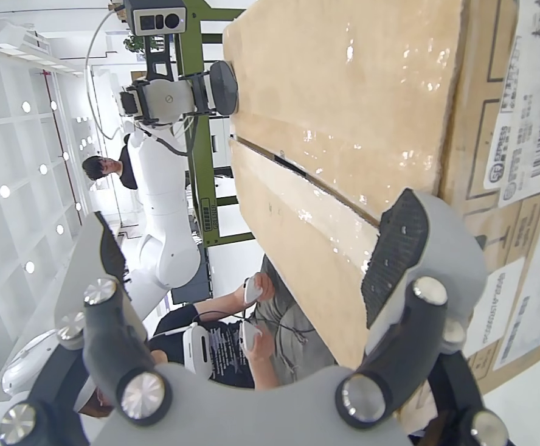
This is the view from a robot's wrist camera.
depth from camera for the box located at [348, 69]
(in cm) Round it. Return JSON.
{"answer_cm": 12}

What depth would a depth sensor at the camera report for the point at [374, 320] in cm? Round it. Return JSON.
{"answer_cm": 8}

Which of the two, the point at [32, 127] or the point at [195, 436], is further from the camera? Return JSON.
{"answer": "point at [32, 127]"}

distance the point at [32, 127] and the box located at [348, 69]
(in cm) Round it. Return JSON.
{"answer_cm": 730}

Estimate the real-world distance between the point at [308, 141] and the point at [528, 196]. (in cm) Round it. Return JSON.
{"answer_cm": 11}

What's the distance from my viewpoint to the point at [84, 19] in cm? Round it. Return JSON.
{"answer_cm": 437}

